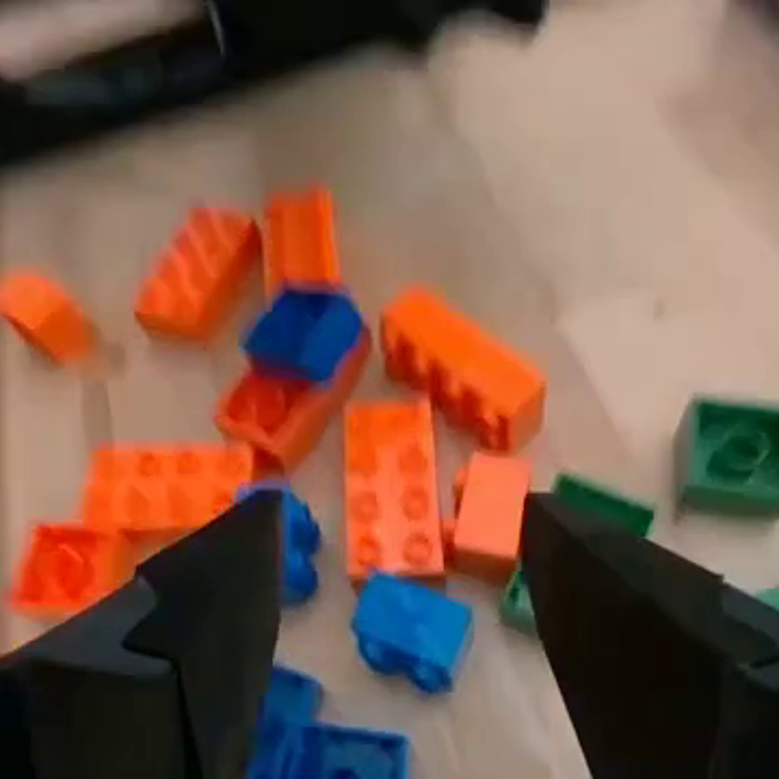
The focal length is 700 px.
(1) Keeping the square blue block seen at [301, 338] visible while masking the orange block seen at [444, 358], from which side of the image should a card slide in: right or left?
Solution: right
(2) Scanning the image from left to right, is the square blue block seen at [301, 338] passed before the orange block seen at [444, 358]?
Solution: yes
